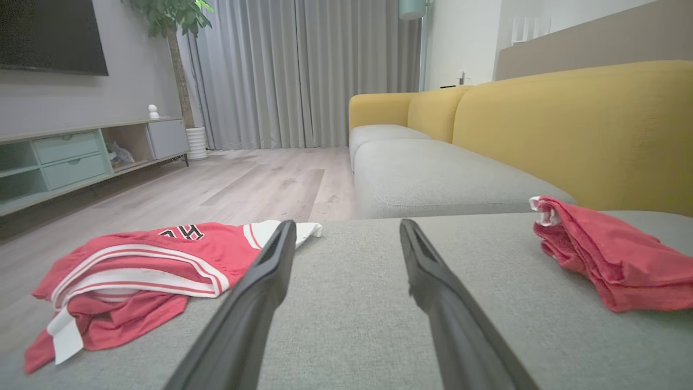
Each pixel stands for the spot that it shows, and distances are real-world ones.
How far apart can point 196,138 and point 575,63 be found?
126.86 inches

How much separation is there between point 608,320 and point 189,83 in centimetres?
421.4

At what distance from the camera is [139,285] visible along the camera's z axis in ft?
0.889

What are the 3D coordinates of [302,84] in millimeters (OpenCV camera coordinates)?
(-577, -1613, 3457)

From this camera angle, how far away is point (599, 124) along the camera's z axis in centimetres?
66.4

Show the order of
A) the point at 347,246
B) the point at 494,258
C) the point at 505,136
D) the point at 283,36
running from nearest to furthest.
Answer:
1. the point at 494,258
2. the point at 347,246
3. the point at 505,136
4. the point at 283,36

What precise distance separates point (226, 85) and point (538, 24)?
3.367 m

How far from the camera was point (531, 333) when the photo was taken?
0.228 m

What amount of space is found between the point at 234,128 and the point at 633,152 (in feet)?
12.680

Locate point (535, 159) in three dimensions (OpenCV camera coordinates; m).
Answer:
(0.656, -0.165, 0.901)

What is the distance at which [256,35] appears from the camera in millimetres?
3256

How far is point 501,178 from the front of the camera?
30.06 inches

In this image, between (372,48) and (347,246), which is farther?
(372,48)

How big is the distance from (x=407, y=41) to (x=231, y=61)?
7.428ft

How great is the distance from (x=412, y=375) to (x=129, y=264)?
29.8 centimetres

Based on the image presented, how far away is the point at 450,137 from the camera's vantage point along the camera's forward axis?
1.683 meters

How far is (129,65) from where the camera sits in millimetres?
2343

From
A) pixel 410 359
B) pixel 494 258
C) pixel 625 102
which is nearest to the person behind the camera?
pixel 410 359

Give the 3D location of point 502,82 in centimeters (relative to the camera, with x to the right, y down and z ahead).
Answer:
(72.7, -58.2, 120.9)

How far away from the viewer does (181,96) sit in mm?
2846

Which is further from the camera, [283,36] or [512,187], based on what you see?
[283,36]

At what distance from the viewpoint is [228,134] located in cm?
363.2

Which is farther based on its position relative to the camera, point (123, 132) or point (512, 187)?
point (123, 132)
